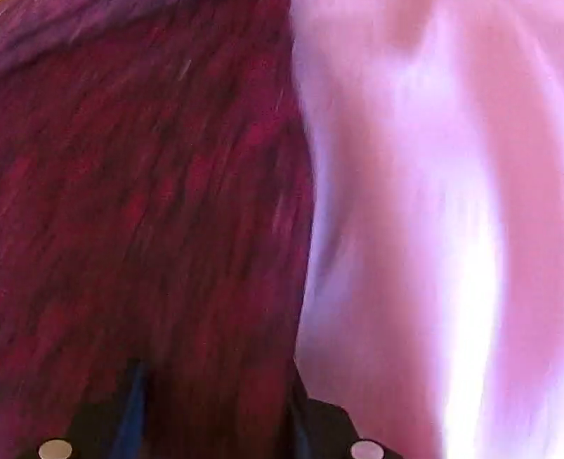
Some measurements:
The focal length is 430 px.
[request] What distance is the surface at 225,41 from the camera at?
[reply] 7.7in
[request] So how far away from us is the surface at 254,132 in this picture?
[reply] 6.2in
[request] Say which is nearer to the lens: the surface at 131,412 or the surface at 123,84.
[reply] the surface at 131,412
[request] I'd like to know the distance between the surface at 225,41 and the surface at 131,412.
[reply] 6.7in
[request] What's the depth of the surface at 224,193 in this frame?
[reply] 5.7in
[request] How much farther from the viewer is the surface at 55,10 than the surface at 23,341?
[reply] 3.6in
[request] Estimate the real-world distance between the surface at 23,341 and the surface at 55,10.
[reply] 8.4in
